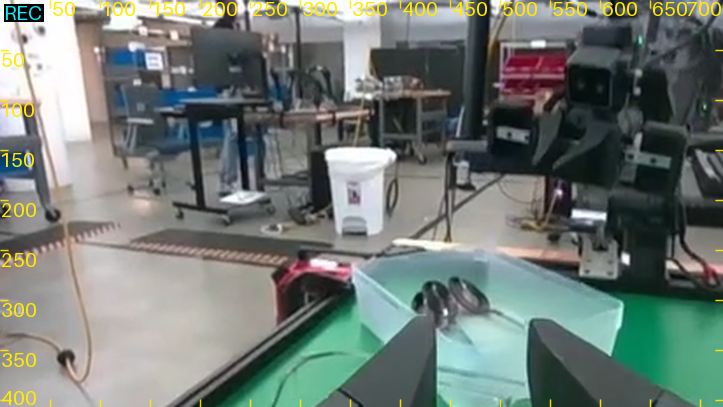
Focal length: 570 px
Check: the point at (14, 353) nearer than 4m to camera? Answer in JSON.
{"value": true}
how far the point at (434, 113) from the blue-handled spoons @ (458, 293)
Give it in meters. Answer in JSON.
{"value_m": 5.82}
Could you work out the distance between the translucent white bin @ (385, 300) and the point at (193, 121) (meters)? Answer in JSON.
{"value_m": 4.81}
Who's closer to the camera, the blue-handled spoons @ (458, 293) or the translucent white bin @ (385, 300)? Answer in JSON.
{"value": "translucent white bin"}
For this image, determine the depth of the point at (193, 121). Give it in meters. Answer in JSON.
{"value_m": 5.12}
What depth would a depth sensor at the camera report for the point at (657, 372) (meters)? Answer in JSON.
{"value_m": 0.51}
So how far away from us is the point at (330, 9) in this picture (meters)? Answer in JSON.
{"value_m": 6.25}
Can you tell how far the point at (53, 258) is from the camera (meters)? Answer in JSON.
{"value_m": 4.21}
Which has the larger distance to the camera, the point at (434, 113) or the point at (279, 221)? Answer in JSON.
{"value": "point at (434, 113)"}
